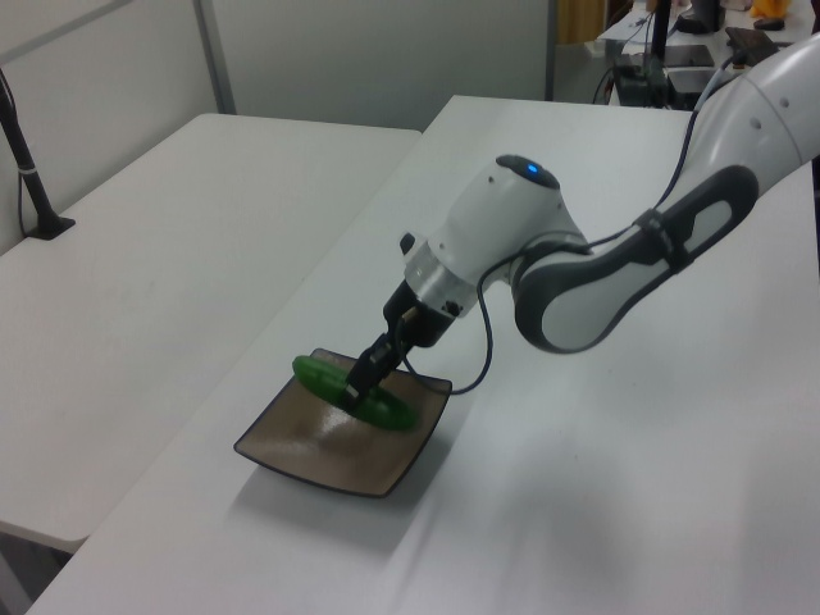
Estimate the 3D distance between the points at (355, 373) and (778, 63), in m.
0.532
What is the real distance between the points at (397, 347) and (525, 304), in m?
0.175
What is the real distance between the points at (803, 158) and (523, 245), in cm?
28.2
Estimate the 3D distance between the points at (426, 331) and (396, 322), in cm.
3.4
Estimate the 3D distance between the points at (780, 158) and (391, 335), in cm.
43.2
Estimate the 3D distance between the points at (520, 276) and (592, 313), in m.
0.090
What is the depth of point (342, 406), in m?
0.925
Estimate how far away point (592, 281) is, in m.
0.746
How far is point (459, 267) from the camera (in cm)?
81.8
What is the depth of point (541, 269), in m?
0.775
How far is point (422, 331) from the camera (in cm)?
86.2
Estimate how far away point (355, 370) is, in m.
0.875
